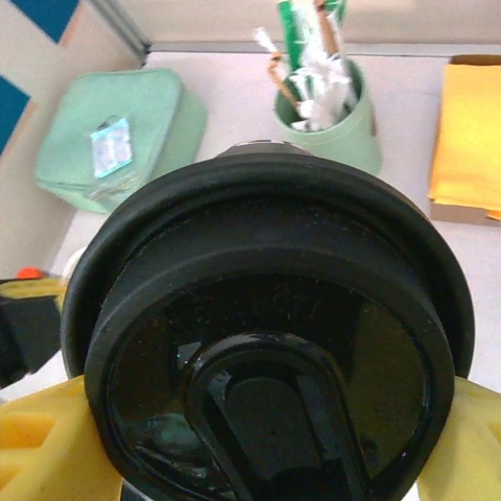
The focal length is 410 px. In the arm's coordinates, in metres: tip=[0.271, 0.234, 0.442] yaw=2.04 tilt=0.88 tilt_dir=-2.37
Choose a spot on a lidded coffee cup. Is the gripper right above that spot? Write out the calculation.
Lidded coffee cup: at (268, 282)
Spot straight below the gripper: (271, 397)
Error right in the picture ≈ 0.010 m
Error up in the picture ≈ 0.018 m
Picture right, in the arm's axes = (cos(yaw), sin(yaw)) = (cos(2.04), sin(2.04)) = (-0.452, 0.892)
Picture up, in the arm's axes = (-sin(yaw), cos(yaw)) = (-0.892, -0.452)
Move = error right × picture right + error up × picture up = 0.010 × (-0.452, 0.892) + 0.018 × (-0.892, -0.452) = (-0.021, 0.001) m
Target = tip + move = (0.271, 0.234) + (-0.021, 0.001) = (0.250, 0.235) m
Distance to move = √((-0.021)² + 0.001²) = 0.021 m
Lined up (within 0.02 m)? 0.021 ≥ 0.02, so no
